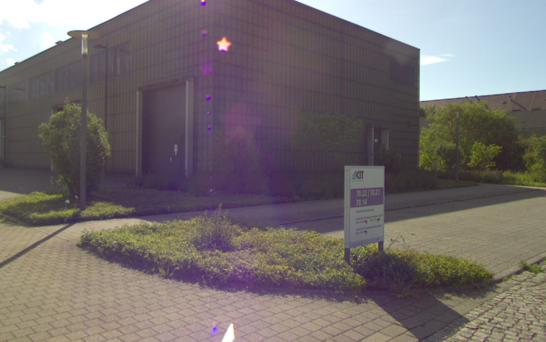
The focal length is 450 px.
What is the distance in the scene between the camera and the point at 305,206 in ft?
43.9

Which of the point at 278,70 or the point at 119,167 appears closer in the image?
the point at 278,70

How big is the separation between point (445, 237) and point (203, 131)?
15.2 metres

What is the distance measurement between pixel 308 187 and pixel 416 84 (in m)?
25.1

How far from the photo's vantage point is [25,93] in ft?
129

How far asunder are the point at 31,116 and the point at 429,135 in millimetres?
37373

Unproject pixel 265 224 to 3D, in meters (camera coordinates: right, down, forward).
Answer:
(-0.15, 0.97, 8.62)

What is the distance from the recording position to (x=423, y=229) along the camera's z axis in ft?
32.8

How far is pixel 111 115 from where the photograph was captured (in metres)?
28.6

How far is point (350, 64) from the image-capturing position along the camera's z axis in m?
31.0

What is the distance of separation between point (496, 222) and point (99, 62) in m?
26.2

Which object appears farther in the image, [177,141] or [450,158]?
[450,158]

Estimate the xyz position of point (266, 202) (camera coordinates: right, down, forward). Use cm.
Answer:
(-23, 95, 1406)

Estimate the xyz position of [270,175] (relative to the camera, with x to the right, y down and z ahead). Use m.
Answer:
(-0.14, 0.18, 19.47)

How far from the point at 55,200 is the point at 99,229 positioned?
4783 mm

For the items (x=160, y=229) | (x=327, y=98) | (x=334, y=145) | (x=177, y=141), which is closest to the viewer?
(x=160, y=229)

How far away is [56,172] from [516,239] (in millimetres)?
11561

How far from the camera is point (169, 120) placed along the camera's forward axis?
24.7m

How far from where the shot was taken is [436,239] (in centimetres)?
875

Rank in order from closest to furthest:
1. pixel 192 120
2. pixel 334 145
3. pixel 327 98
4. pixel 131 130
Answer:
pixel 334 145 < pixel 192 120 < pixel 131 130 < pixel 327 98

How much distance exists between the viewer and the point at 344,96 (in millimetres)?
30515

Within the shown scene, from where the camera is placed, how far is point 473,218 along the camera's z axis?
12.3 meters

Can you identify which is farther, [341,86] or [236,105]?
[341,86]
